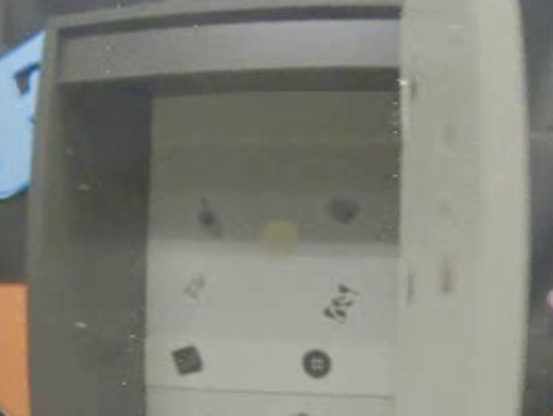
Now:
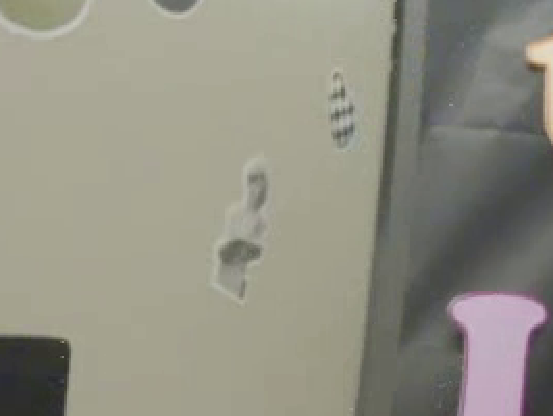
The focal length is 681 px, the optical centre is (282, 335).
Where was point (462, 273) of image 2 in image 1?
out of view
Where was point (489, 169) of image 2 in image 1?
out of view
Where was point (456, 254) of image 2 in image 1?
out of view
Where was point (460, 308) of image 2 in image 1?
out of view
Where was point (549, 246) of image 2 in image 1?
out of view
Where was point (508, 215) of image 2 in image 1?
out of view
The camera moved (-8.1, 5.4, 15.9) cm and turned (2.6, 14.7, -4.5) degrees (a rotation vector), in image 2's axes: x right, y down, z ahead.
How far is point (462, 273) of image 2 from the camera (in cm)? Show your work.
Same point in image 1: out of view, so can't triangulate
Depth by eye ≈ 105.7 cm
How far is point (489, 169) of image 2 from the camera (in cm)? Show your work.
Same point in image 1: out of view, so can't triangulate
Depth by eye ≈ 106.5 cm
